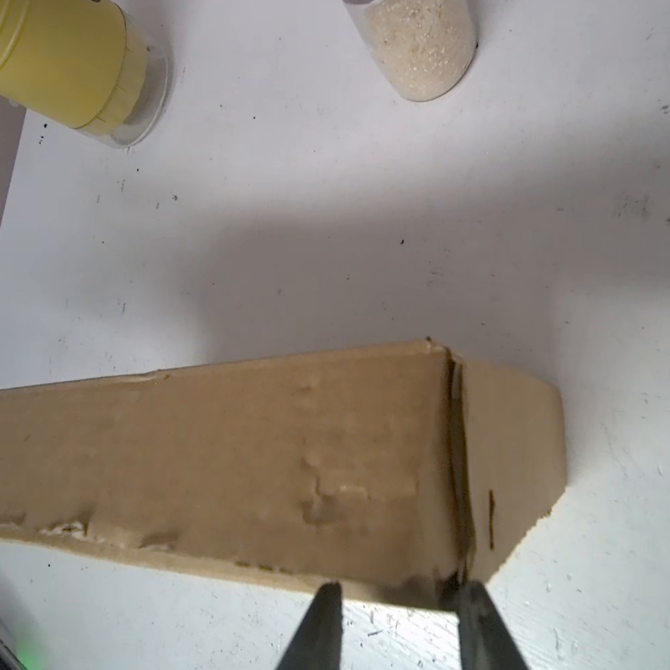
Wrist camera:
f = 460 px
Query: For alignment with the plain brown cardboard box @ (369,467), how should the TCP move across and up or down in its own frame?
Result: 0.005 metres left, then 0.027 metres up
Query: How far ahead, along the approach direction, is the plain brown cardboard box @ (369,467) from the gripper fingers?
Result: 0.009 metres
